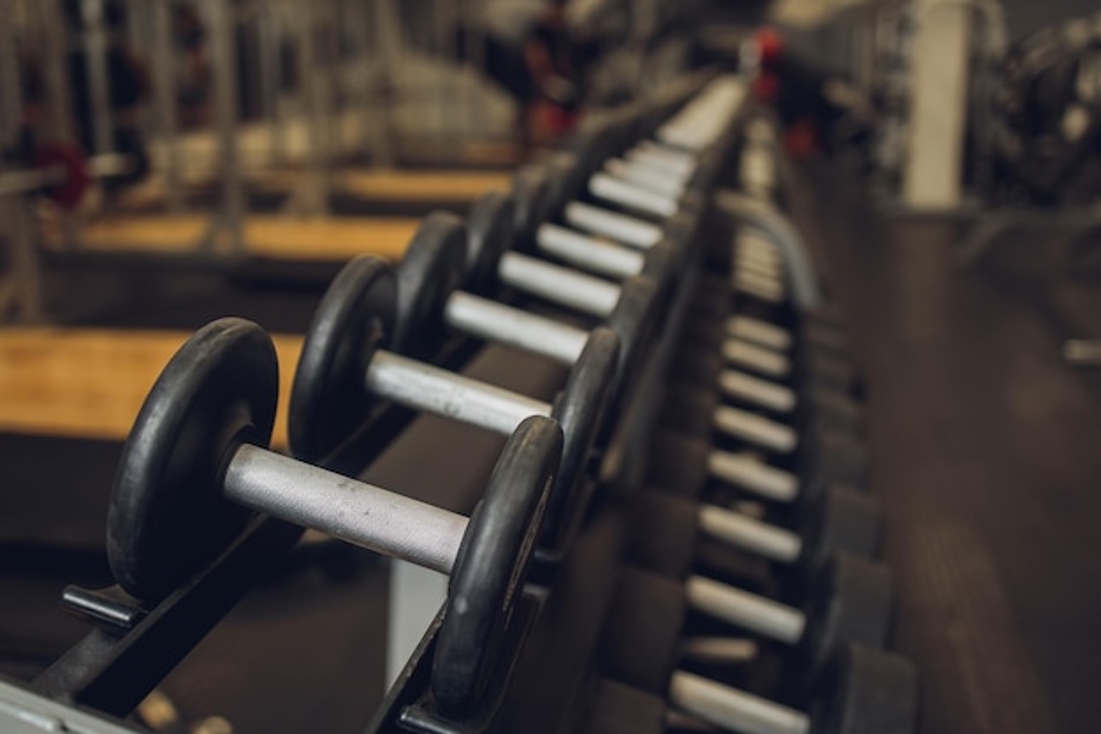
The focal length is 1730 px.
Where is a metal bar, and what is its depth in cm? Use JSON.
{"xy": [345, 507], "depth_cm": 85.6}
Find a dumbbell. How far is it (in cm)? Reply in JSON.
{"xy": [245, 477], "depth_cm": 86.8}
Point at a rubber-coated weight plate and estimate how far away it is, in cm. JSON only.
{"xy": [495, 567], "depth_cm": 76.6}
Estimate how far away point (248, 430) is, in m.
0.89
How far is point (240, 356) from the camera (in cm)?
85.7
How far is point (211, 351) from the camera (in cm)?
83.0
